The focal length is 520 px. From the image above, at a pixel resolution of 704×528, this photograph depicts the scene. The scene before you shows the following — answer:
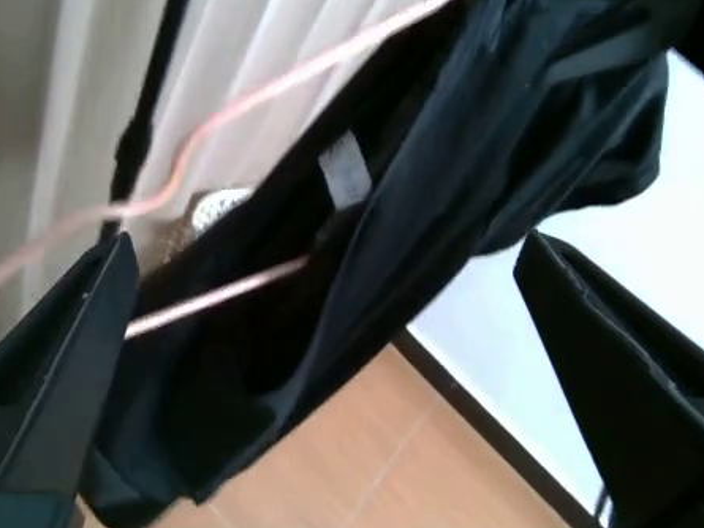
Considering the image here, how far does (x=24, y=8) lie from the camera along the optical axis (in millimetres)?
512

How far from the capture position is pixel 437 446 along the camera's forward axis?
4.951 feet

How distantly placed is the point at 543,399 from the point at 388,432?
0.43 m

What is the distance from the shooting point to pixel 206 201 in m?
1.21

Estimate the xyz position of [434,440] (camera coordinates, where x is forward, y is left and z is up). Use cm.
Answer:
(152.0, -23.4, -51.3)

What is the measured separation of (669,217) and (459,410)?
2.581 ft

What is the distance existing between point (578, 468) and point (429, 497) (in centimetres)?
44.8

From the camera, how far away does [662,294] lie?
1234 millimetres

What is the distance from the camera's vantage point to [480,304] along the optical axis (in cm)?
145.4

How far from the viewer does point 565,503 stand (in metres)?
1.54

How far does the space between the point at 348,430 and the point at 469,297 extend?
49.2cm

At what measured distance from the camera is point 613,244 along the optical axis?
1240 mm

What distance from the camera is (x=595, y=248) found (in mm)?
1270

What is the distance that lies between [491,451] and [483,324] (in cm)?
42.2

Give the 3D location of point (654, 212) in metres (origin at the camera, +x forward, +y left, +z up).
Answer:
(1.181, -0.645, 0.111)

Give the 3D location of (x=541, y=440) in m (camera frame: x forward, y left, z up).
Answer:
(1.524, -0.537, -0.505)

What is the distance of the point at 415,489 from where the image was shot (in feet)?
4.54
